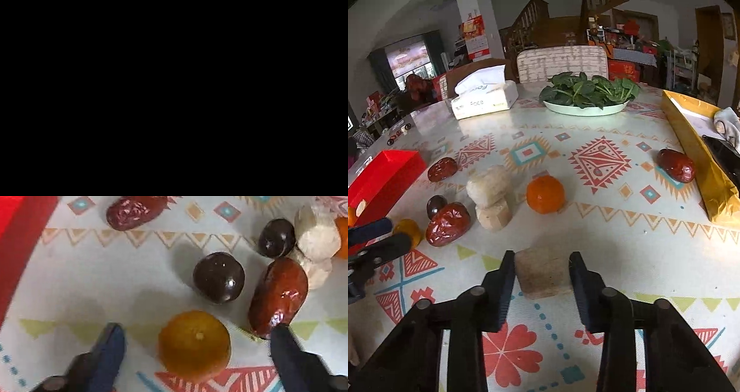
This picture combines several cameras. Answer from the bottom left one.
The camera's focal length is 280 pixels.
<question>Work out whether the upright-angled jujube near 278,296 or the tangerine near 195,345 is the more distant one. Format: JSON</question>
<answer>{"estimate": "upright-angled jujube"}</answer>
<question>Estimate, in the real 3D scene, the distance from the tangerine near 195,345 to the upright-angled jujube near 278,296. Use centimeters. Format: JSON</question>
<answer>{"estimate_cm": 5.1}</answer>
<question>How broad is the tangerine near 195,345, in centimeters? Format: JSON</question>
<answer>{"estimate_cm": 3.2}</answer>
